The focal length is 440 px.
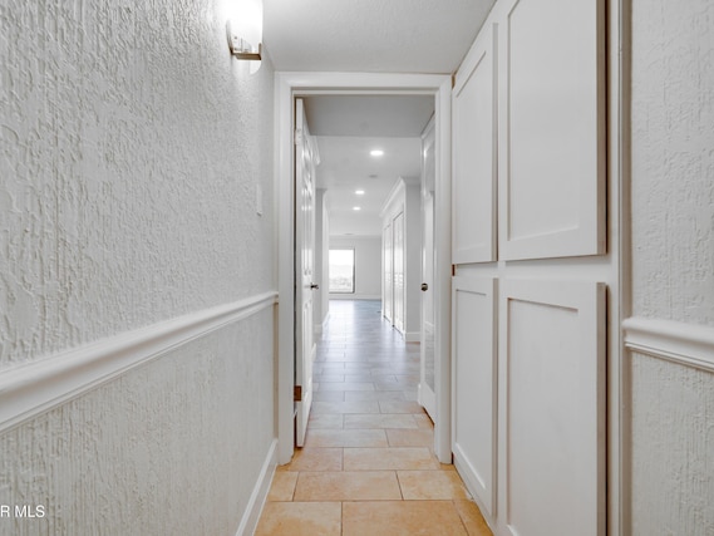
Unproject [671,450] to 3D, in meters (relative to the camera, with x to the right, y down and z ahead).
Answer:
(0.57, 0.33, 0.78)

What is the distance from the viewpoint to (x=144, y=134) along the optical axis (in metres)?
0.77

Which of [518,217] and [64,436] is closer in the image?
[64,436]

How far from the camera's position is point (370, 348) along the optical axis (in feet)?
18.0

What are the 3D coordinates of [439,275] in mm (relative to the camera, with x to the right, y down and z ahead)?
(442, 41, 2318)

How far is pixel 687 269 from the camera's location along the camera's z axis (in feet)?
2.45

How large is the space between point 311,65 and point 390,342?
4.34 metres

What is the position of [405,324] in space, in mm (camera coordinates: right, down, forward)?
(679, 783, 6028)

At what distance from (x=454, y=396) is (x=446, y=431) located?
0.22 meters

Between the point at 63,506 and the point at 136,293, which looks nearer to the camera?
the point at 63,506

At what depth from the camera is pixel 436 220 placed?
238cm

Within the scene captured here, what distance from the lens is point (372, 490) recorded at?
2.00 meters

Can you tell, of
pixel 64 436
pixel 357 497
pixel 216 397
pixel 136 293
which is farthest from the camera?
pixel 357 497

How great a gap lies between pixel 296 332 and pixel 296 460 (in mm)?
673

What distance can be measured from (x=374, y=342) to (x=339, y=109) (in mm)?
3654

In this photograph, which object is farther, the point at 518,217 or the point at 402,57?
the point at 402,57

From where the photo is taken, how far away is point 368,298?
582 inches

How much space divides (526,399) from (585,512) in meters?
0.38

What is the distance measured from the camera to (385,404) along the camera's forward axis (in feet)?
10.6

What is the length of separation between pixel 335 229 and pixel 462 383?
10394 mm

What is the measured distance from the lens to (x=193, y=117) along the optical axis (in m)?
1.02

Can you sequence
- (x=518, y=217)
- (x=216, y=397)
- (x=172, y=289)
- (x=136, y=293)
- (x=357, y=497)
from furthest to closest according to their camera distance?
(x=357, y=497)
(x=518, y=217)
(x=216, y=397)
(x=172, y=289)
(x=136, y=293)

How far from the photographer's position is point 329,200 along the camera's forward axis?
25.0 ft
